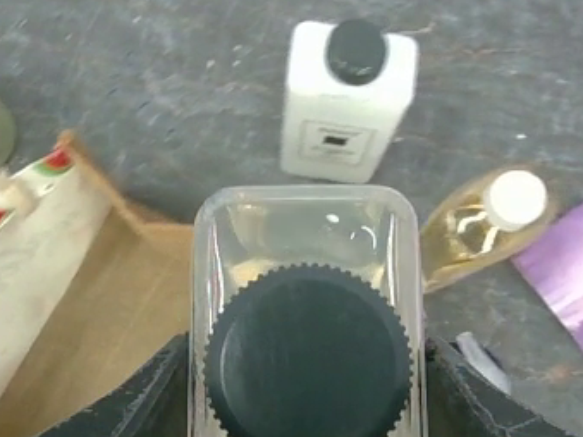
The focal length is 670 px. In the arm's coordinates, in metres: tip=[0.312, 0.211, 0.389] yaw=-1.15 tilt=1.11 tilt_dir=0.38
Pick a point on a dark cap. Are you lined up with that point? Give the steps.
Dark cap: pixel (308, 348)
Going straight down, the gripper lands at: (309, 358)
Error right in the image ≈ -0.002 m
Error up in the image ≈ -0.001 m
Image right, in the arm's axes = (cos(yaw), sin(yaw)) = (cos(-1.15), sin(-1.15)) = (0.408, -0.913)
Image up, in the arm's axes = (-sin(yaw), cos(yaw)) = (0.913, 0.408)
Move = error right · image right + error up · image up = -0.002 · (0.408, -0.913) + (-0.001) · (0.913, 0.408) = (-0.002, 0.001) m
Goal = tip + move = (0.312, 0.211) + (-0.002, 0.001) = (0.310, 0.212) m
Length of the move = √((-0.002)² + 0.001²) = 0.002 m
Lined up (within 0.02 m)? 0.002 < 0.02, so yes
